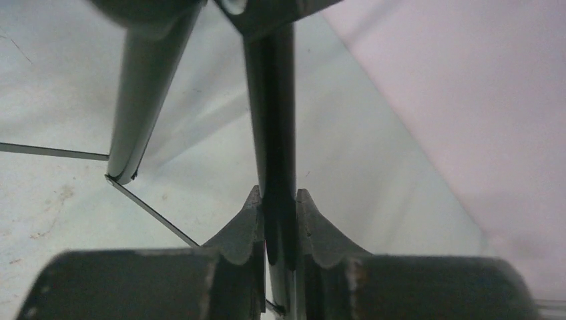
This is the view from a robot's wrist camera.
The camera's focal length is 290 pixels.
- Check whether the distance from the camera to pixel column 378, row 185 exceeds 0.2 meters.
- Yep.
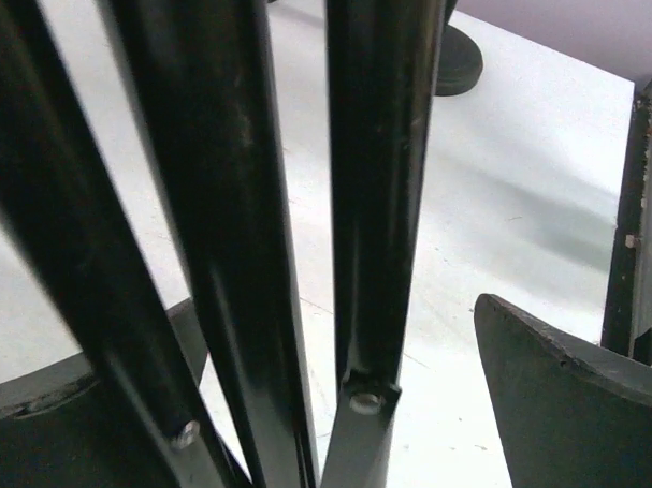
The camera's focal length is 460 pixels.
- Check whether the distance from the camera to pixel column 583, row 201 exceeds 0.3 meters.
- Yep.
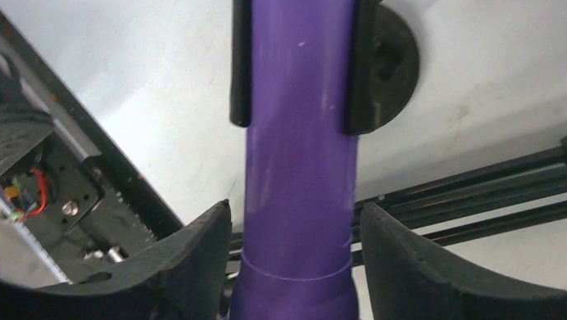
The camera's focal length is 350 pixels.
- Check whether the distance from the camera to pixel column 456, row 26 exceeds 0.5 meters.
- Nope.
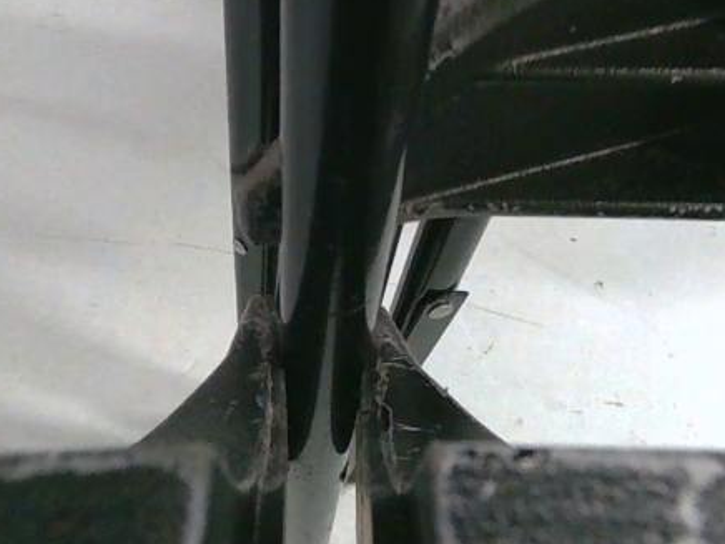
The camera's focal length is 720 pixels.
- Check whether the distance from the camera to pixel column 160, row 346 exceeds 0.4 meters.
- Nope.
